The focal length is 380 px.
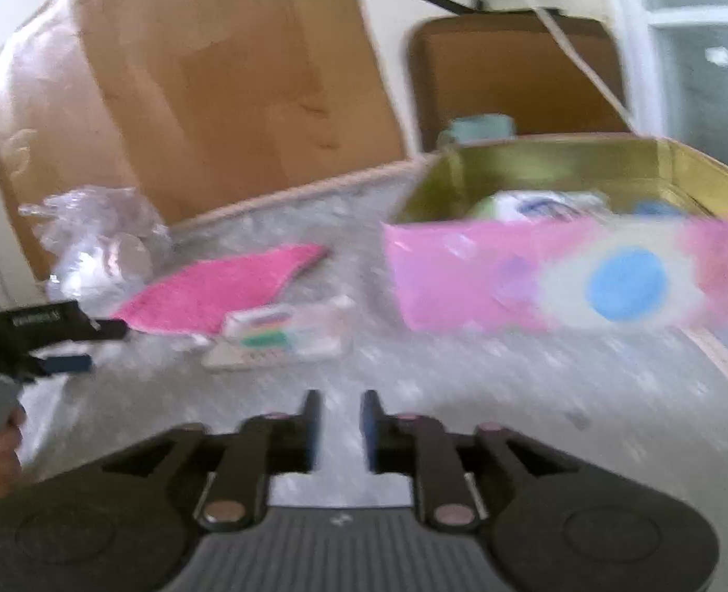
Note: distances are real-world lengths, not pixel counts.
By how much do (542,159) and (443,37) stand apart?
0.717 feet

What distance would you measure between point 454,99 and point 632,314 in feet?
1.344

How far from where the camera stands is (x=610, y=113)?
1.658 feet

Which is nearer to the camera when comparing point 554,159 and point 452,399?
point 452,399

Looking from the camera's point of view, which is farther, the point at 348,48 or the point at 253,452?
the point at 348,48

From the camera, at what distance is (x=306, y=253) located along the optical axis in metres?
0.416

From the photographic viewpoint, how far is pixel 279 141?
53.2cm

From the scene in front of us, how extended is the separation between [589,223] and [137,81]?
23.70 inches

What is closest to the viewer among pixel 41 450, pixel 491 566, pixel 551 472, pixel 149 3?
pixel 491 566

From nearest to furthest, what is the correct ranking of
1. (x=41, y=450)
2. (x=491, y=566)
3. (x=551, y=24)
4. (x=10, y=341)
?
(x=491, y=566)
(x=10, y=341)
(x=41, y=450)
(x=551, y=24)

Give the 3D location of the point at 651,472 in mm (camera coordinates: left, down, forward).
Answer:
(-130, 77, 126)

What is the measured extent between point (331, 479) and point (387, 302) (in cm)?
15.5

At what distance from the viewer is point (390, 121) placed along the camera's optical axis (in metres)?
0.533

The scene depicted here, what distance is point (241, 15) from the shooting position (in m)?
0.427

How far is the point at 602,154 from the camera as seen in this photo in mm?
419

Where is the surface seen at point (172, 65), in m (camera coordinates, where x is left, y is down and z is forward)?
(0.274, -0.341, 0.447)

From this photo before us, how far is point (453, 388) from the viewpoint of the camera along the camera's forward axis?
20.6 cm

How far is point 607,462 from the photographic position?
0.460 feet

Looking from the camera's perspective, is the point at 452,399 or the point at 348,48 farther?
the point at 348,48

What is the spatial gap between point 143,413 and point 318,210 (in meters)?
0.407

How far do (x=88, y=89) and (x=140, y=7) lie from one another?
15.9 cm

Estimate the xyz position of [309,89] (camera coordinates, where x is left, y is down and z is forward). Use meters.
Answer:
(0.075, -0.295, 0.499)

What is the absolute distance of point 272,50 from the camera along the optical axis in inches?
18.21
